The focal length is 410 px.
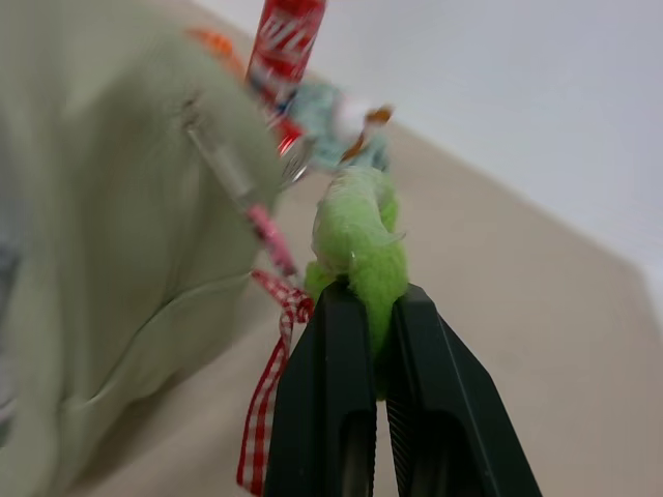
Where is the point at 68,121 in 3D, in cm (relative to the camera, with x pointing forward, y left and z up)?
(9.2, 5.9, 2.9)

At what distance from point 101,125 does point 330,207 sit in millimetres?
60

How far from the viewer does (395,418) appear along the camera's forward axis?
0.071m

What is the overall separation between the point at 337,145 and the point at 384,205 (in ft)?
1.076

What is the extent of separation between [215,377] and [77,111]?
162mm

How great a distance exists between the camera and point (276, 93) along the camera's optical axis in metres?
0.416

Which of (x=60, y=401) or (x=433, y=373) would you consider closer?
(x=433, y=373)

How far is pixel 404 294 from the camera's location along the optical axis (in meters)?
0.080

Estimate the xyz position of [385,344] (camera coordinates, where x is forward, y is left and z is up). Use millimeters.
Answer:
(75, -11, -17)

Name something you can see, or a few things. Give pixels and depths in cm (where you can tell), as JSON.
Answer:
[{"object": "red-checked ribbon", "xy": [264, 400]}, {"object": "keychain", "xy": [358, 242], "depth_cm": 8.3}]

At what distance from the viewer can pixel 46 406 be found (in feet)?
0.397

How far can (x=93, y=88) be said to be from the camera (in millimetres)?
99

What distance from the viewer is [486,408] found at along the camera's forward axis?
0.062 m

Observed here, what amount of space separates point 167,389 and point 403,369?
0.177 metres

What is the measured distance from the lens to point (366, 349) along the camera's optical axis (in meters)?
0.067

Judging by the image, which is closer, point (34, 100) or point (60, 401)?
point (34, 100)

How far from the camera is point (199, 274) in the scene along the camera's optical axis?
0.491 feet
